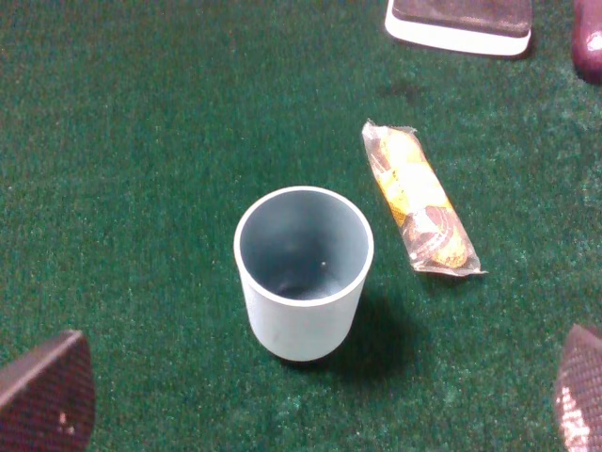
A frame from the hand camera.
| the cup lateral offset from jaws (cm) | left 0.3 |
